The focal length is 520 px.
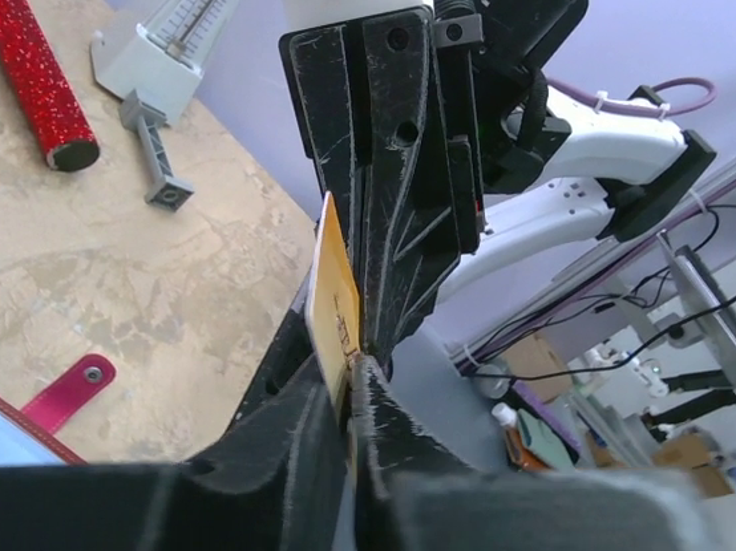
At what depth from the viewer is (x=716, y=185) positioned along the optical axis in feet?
2.24

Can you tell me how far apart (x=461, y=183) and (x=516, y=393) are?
0.68 metres

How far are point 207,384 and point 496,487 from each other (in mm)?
390

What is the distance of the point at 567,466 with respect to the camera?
78.1 centimetres

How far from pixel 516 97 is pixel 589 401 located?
1287 millimetres

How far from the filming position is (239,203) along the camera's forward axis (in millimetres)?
616

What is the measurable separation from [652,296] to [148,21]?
805 mm

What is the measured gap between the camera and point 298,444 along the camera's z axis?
0.08 m

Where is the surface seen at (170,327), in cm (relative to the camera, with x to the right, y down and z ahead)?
(-15.3, 4.0, 40.0)

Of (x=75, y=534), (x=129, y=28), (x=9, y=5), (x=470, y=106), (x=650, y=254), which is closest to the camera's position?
(x=75, y=534)

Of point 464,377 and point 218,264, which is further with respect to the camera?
point 464,377

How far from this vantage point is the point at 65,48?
20.68 inches

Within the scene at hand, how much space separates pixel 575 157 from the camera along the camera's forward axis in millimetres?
385

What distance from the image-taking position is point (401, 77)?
0.18 m

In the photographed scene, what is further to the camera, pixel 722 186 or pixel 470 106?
pixel 722 186

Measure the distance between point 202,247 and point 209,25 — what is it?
9.41 inches

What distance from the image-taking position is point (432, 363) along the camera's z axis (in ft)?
2.49

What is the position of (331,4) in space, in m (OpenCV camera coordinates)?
(-0.014, -0.103, 0.197)

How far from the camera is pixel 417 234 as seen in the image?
19.9 cm

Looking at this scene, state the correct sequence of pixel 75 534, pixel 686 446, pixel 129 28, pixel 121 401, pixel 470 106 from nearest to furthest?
pixel 75 534 < pixel 470 106 < pixel 121 401 < pixel 129 28 < pixel 686 446

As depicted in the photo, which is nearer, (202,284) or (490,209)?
(202,284)

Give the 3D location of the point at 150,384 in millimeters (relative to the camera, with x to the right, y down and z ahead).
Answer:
(-148, 74, 352)

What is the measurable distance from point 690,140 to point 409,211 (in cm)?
37.0
